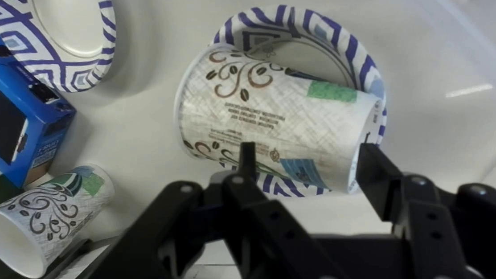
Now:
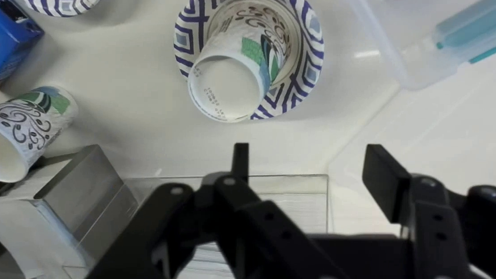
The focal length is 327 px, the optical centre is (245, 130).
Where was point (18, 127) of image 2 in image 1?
[37, 215]
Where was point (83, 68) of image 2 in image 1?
[114, 144]
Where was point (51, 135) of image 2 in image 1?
[79, 220]
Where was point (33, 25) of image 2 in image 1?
[64, 105]
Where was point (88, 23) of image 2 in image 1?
[112, 94]
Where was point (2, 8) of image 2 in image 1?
[34, 91]
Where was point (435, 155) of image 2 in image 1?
out of view
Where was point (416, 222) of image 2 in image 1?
on the gripper
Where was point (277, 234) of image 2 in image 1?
on the gripper
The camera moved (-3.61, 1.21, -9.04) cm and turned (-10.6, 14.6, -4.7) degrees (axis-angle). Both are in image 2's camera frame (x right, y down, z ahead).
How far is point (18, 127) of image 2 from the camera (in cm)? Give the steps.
Match in image 1: (37, 215)
Lens distortion: small
Without the rotation = (37, 215) rotated by (10.6, -14.6, 4.7) degrees = (-102, 140)
Disparity in x = -102 − 18 = -120 px
Pixels from centre = -102 − 245 = -347 px
Depth = (focal length × move right − pixels from centre × move ahead) ÷ disparity = (327 × (-3.61) − (-347) × (-9.04)) ÷ (-120) = (-1180.47 − 3136.88) ÷ (-120) = -4317.35 ÷ (-120) = 36.0 cm
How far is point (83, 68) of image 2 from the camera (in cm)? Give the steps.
Match in image 1: (114, 144)
Lens distortion: small
Without the rotation = (114, 144) rotated by (10.6, -14.6, 4.7) degrees = (3, 64)
Disparity in x = 3 − 83 = -80 px
Pixels from centre = 3 − 245 = -242 px
Depth = (focal length × move right − pixels from centre × move ahead) ÷ disparity = (327 × (-3.61) − (-242) × (-9.04)) ÷ (-80) = (-1180.47 − 2187.68) ÷ (-80) = -3368.15 ÷ (-80) = 42.1 cm
